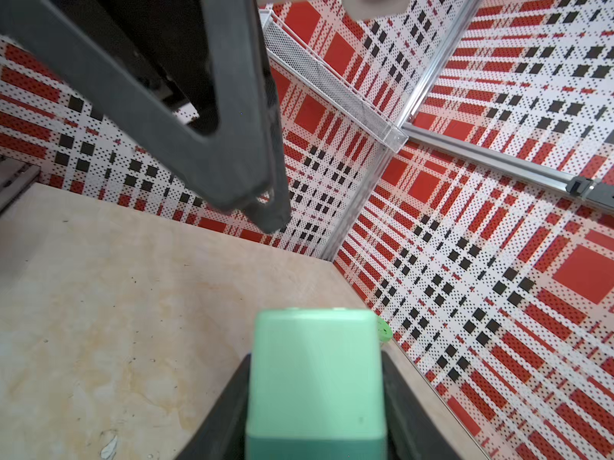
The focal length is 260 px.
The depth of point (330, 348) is 8 cm.
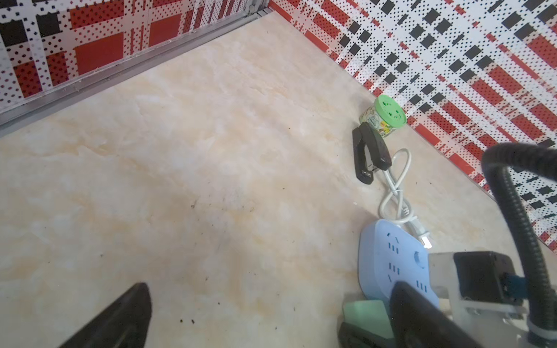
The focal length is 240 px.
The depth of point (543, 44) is 45 cm.
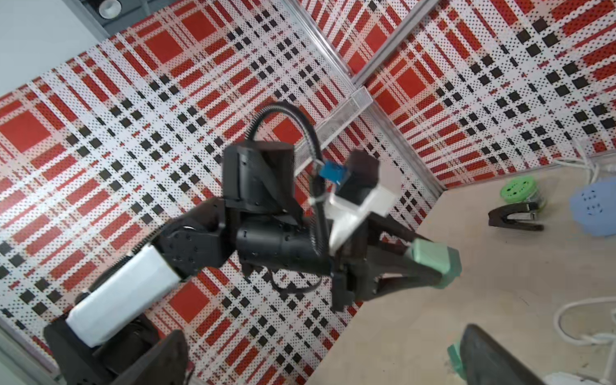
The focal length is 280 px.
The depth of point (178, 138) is 73 cm.
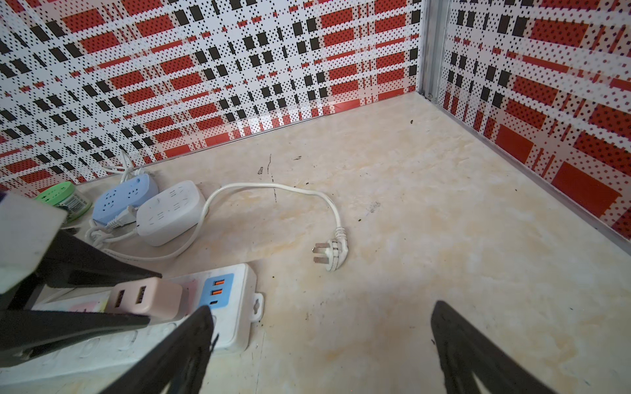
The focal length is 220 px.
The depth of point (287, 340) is 21 cm.
